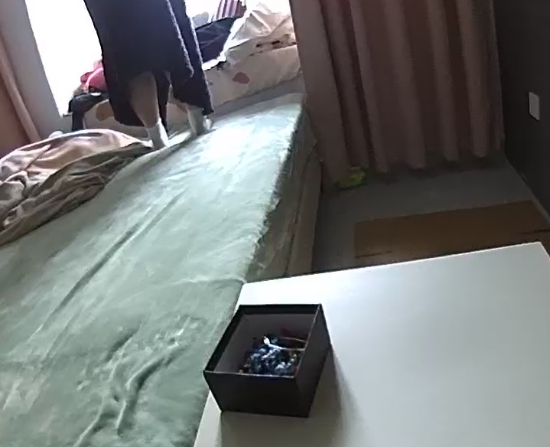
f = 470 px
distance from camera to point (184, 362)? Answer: Looking through the camera, point (184, 362) is about 0.58 m away.
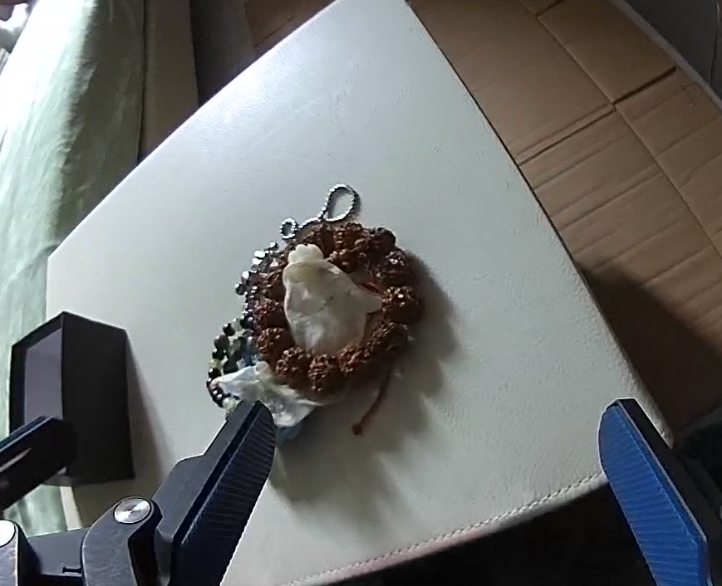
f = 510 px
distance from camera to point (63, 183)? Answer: Looking through the camera, point (63, 183) is about 0.57 m away.
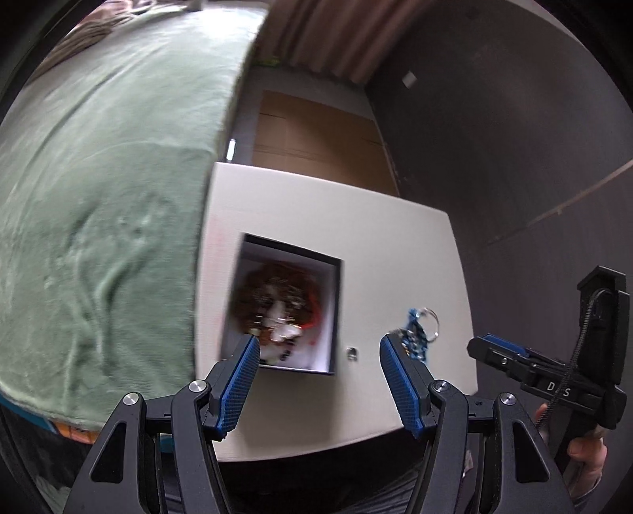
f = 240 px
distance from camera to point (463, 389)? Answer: Looking through the camera, point (463, 389) is about 0.33 m away.
